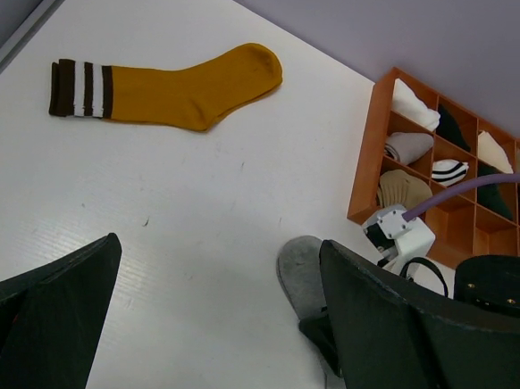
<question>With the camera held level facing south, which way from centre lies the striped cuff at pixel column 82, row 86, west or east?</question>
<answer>east</answer>
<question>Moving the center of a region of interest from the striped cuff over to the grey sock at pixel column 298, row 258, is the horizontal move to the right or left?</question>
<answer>right</answer>
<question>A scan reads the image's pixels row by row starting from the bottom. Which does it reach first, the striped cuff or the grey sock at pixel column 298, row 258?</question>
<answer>the grey sock</answer>
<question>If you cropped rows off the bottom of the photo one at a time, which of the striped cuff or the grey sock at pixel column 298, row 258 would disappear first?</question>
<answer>the grey sock</answer>
